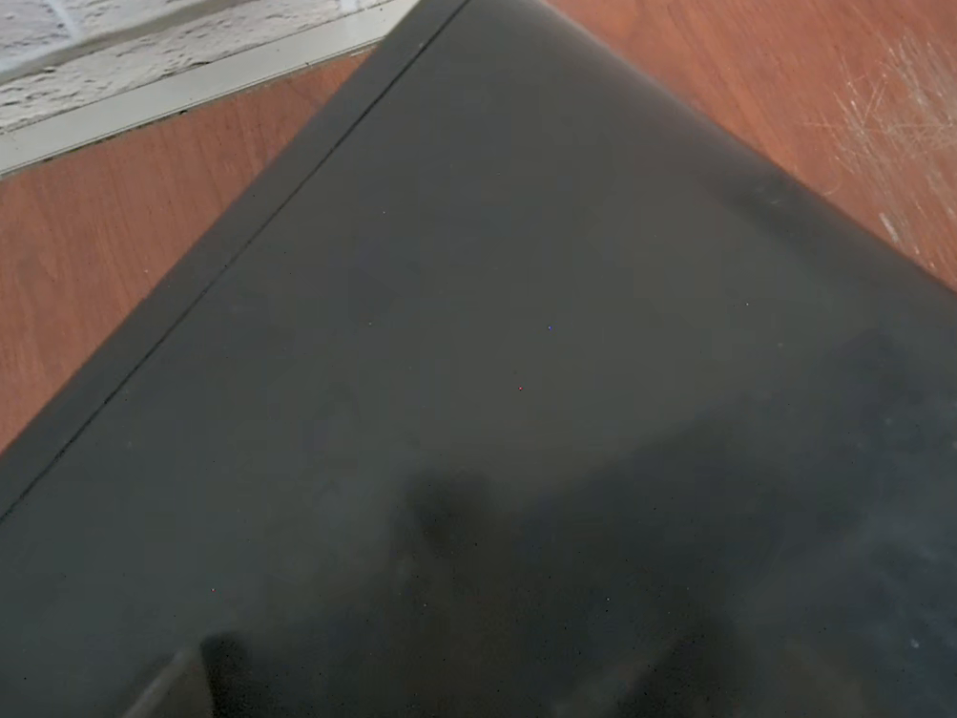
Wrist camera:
Required end-effector translation to the black case located at (533, 395)?

Right: 7 millimetres, up: 16 millimetres, forward: 43 millimetres.

